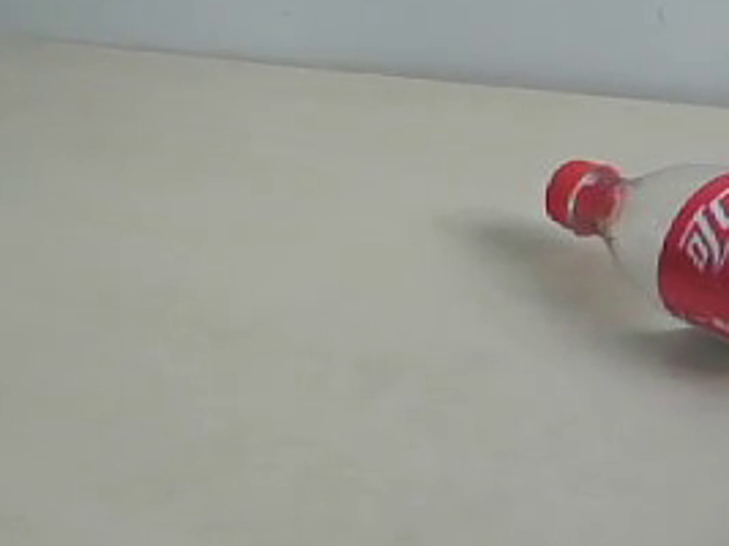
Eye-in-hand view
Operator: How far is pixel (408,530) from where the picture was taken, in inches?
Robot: Pixel (408,530) lies at roughly 18.4 inches from the camera.
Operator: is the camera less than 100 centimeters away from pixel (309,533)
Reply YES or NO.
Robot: YES.
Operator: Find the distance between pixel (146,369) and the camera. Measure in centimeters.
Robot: Along the camera's viewing axis, pixel (146,369) is 58.5 centimeters out.
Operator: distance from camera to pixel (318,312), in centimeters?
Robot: The estimated depth of pixel (318,312) from the camera is 60.6 centimeters.
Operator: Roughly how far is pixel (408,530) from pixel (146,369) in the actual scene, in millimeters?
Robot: The direct distance between pixel (408,530) and pixel (146,369) works out to 168 millimeters.
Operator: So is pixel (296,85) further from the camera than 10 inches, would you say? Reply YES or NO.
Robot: YES.
